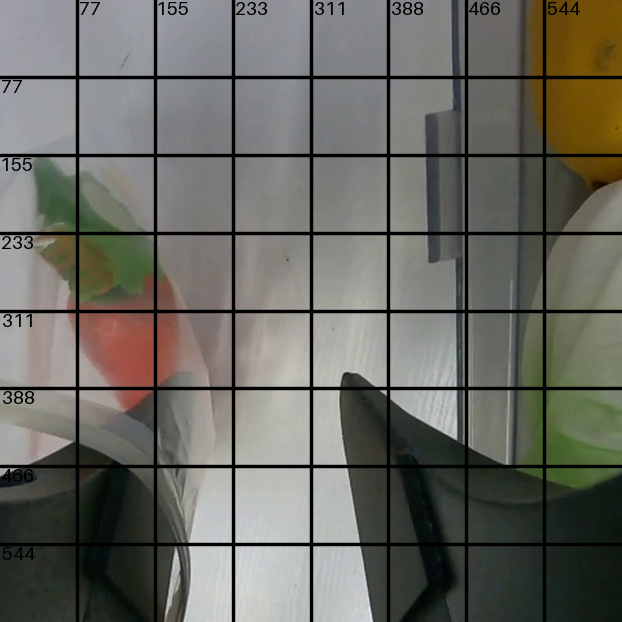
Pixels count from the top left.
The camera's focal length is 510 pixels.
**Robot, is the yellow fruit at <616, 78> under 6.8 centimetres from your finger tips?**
No.

